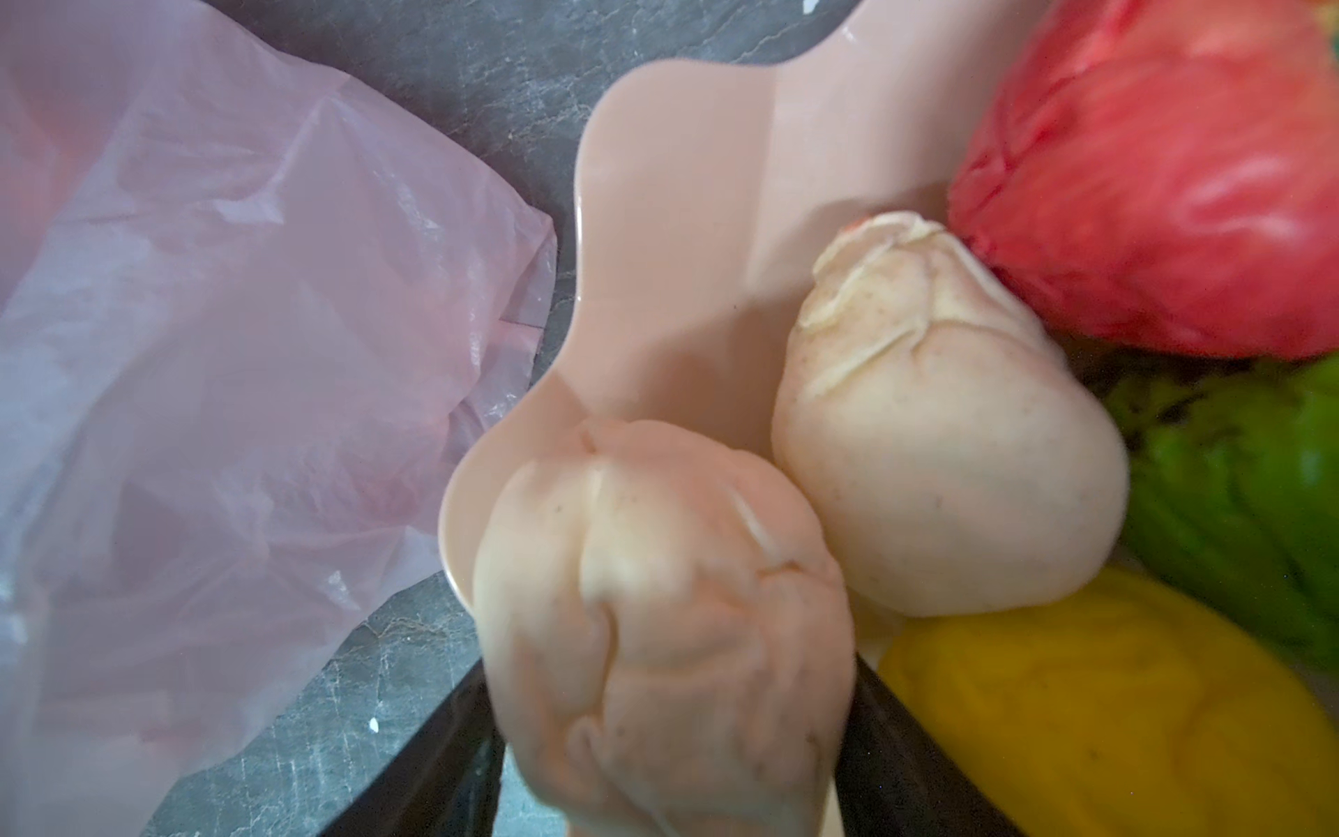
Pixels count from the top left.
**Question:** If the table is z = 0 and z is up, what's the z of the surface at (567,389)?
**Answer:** It's 0.052 m up.

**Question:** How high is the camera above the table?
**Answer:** It's 0.161 m up.

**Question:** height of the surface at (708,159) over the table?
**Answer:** It's 0.053 m up.

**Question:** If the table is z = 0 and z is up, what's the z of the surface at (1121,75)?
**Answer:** It's 0.088 m up.

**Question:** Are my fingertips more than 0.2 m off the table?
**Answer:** No.

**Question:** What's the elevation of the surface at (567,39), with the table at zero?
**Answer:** Its height is 0.000 m.

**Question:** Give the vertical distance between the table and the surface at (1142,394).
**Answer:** Its height is 0.056 m.

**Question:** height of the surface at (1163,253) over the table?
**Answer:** Its height is 0.082 m.

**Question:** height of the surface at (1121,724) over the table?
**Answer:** It's 0.072 m up.

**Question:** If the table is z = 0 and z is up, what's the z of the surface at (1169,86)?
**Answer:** Its height is 0.090 m.

